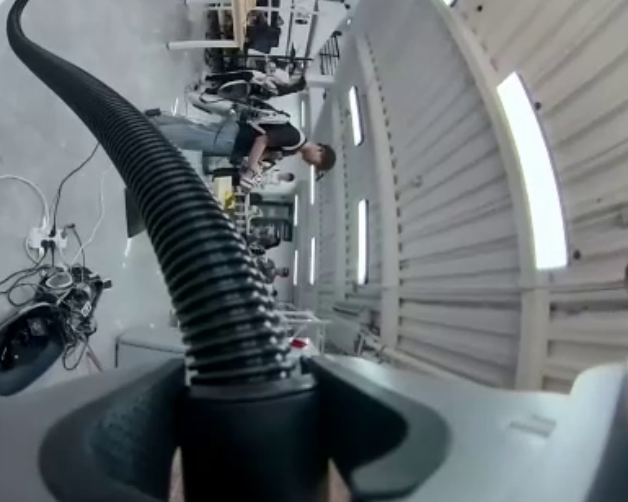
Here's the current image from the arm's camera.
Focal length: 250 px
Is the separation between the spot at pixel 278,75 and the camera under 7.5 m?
Yes.
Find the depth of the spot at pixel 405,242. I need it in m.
Around 3.27 m.
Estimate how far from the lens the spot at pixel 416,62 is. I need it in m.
Around 2.70 m.
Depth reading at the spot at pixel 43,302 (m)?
Around 0.58 m.
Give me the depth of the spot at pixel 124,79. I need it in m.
Around 1.10 m.
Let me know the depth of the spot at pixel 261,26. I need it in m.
Around 2.84 m.
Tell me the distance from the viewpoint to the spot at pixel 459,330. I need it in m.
Around 2.27 m.
